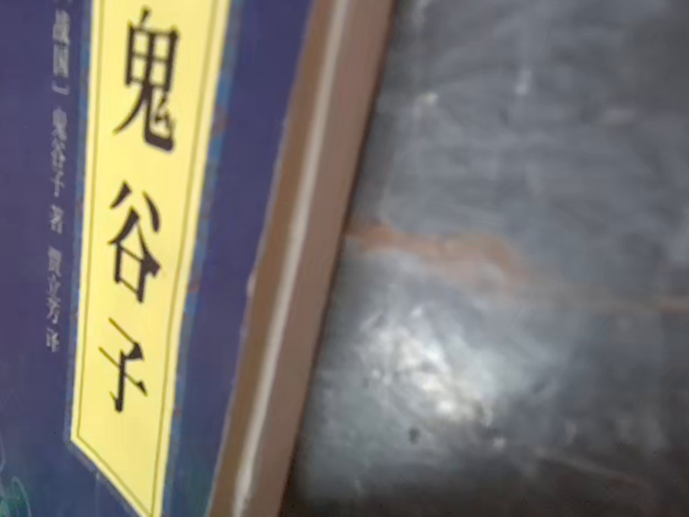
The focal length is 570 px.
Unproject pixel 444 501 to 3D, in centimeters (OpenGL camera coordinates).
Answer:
(1.2, -3.1, -8.1)

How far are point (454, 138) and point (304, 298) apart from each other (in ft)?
0.084

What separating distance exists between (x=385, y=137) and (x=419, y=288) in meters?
0.018

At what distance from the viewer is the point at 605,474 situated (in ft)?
0.234

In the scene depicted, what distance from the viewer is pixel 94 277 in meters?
0.092

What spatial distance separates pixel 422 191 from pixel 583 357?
2.4 cm

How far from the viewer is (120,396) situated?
0.093 m

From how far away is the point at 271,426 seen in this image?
83 mm

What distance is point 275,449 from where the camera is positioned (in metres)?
0.086

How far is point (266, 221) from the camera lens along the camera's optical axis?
7.4cm

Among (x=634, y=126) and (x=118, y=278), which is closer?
(x=634, y=126)

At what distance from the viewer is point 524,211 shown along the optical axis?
0.071 metres

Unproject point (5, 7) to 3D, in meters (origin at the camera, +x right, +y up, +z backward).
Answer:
(-0.061, 0.044, -0.095)

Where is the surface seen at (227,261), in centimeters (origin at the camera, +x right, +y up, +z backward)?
(-1.6, 0.0, -7.7)

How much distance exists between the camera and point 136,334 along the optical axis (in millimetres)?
88

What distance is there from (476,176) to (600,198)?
1.2 centimetres

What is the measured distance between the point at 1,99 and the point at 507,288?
9.4 cm

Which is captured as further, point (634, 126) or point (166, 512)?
point (166, 512)

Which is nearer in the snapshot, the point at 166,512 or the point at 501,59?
the point at 501,59

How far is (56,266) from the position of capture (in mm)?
98
